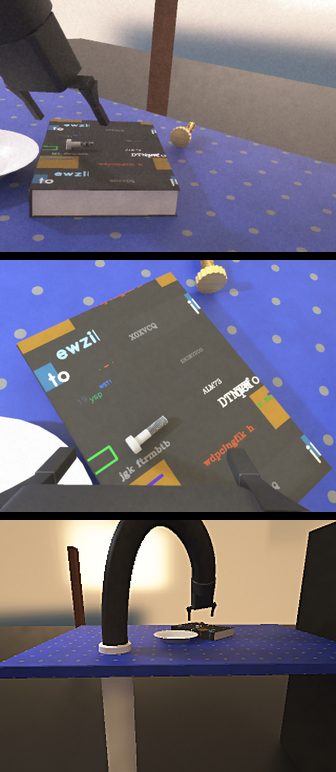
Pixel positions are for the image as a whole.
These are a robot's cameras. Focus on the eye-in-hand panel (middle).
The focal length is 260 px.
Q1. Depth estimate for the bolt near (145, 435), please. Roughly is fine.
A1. 16 centimeters

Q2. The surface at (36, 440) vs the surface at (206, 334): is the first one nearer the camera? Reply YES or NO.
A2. YES

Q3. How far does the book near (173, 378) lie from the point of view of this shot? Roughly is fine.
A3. 19 centimeters

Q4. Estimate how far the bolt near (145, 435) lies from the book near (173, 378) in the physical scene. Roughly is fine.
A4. 5 centimeters

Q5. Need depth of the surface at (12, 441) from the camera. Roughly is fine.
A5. 17 centimeters

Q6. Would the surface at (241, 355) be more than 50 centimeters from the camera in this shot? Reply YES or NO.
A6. NO

